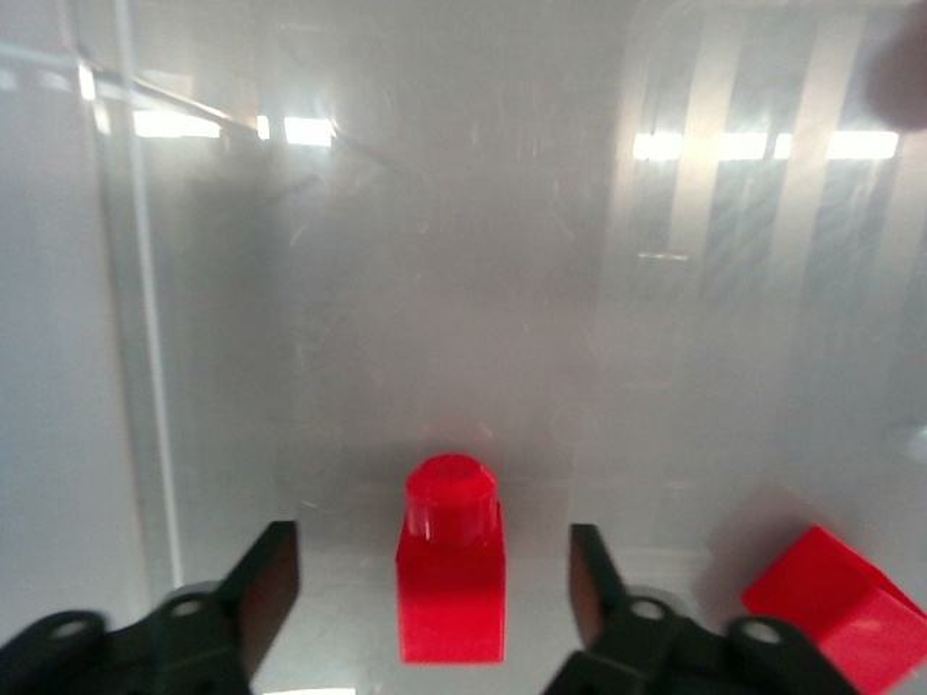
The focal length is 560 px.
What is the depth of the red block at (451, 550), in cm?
15.1
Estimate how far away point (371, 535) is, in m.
0.183
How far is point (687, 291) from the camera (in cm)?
15.7
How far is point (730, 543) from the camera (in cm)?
17.8
